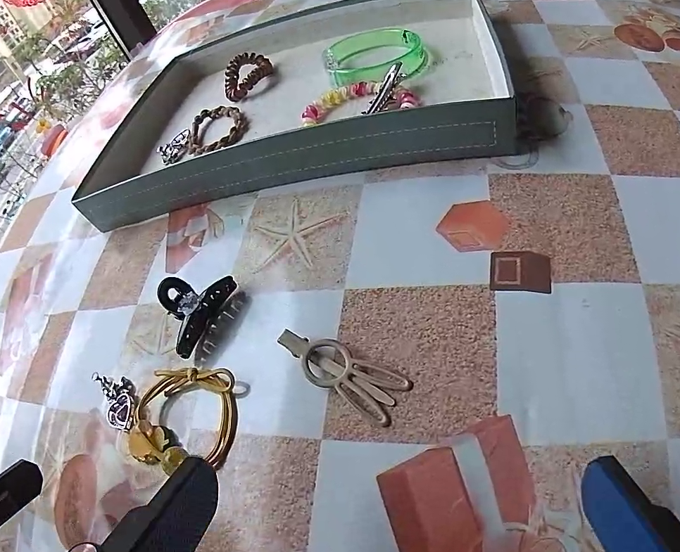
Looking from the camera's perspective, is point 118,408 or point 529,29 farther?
point 529,29

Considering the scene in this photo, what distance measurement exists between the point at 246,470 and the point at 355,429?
48mm

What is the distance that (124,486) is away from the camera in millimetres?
169

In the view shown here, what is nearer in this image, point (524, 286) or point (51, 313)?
point (524, 286)

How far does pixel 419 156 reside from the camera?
0.218 m

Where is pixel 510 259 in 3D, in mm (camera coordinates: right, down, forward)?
(71, -8, 173)

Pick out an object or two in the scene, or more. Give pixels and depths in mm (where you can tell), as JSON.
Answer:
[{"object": "yellow cord", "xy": [185, 415]}, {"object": "beige hair clip", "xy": [343, 376], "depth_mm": 161}, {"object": "green tray", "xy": [298, 169], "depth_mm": 234}, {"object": "brown coil tie", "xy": [248, 74]}, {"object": "silver heart charm", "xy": [122, 408], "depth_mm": 190}, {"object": "braided bracelet", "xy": [217, 130]}]

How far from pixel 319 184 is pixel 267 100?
0.120m

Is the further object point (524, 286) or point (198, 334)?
point (198, 334)

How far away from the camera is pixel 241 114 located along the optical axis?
0.300 m

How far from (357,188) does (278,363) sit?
10.1cm

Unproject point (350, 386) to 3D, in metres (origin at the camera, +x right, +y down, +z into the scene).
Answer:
(0.003, 0.041, 0.159)

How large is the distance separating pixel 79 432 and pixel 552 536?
23.2 cm

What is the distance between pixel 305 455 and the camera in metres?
0.152

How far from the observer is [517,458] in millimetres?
127

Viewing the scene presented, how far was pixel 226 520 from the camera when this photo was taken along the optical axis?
0.479 ft

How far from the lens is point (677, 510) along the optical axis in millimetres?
95

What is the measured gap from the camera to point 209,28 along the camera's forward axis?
510mm
